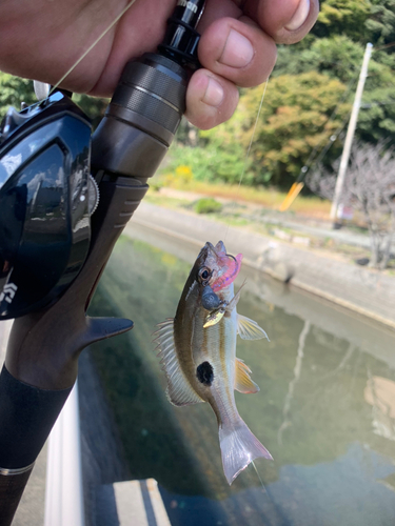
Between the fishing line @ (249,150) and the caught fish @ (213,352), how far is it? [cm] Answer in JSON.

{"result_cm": 9.7}

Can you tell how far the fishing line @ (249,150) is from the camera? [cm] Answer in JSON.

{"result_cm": 32.5}

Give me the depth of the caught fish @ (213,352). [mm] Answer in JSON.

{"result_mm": 332}

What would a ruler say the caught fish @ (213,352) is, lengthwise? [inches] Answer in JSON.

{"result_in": 4.5}

